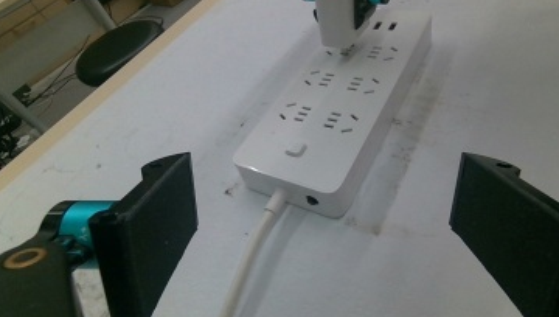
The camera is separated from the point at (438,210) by 21 centimeters.
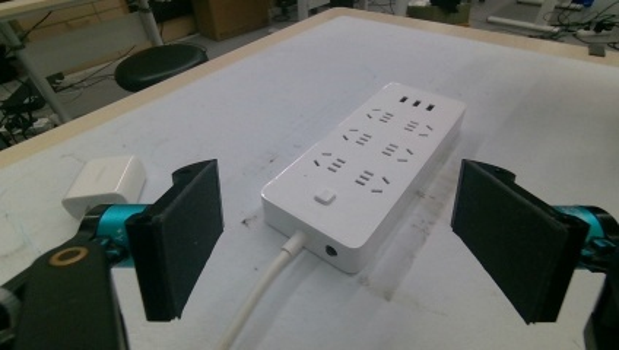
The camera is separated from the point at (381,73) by 44 centimeters.
